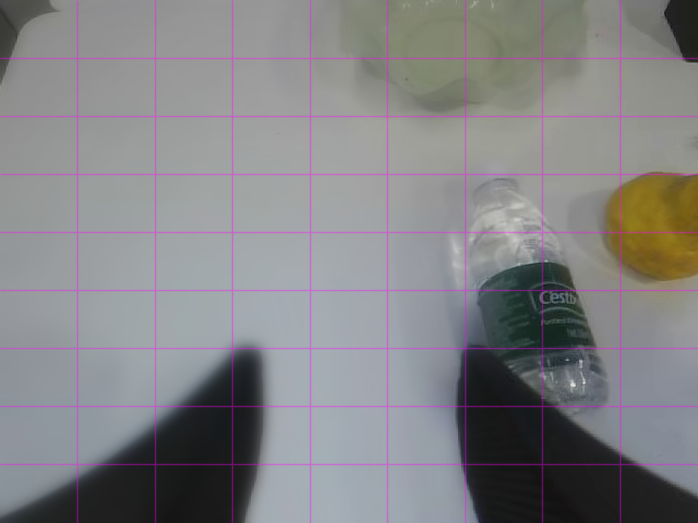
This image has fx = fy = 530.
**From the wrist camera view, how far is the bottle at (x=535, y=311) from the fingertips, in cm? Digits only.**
23

